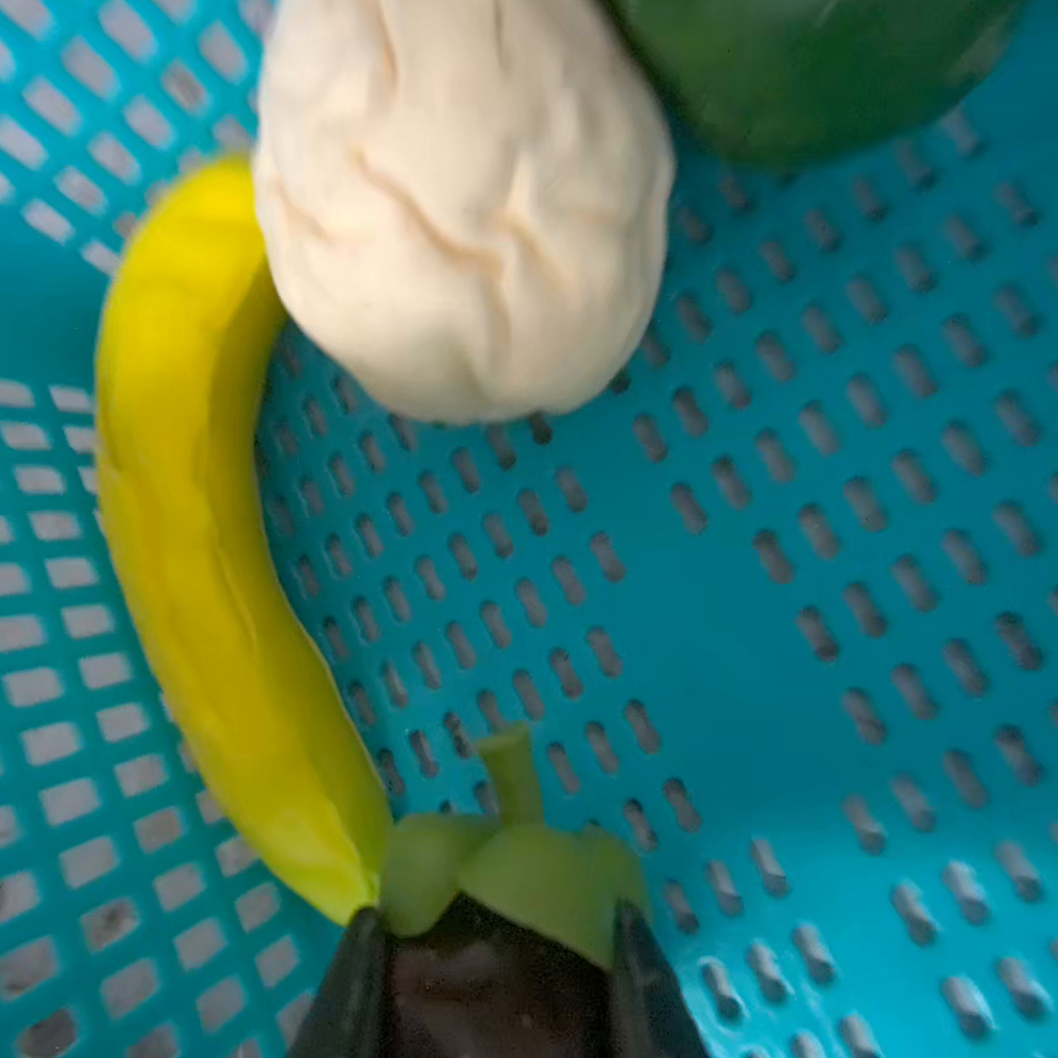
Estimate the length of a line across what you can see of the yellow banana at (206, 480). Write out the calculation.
Real span ≈ 13.1 cm
Edges: (151, 211), (291, 887)
Apparent span = √((291 - 151)² + (887 - 211)²) = 690 px
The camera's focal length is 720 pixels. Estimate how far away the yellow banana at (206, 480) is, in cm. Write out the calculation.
Depth = focal length × real span / apparent span = 720 × 13.1 / 690 = 13.7 cm
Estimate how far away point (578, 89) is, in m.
0.098
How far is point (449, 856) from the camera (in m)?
0.081
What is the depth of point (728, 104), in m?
0.099
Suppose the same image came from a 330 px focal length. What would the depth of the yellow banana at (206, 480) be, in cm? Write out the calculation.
Depth = focal length × real span / apparent span = 330 × 13.1 / 690 = 6.3 cm
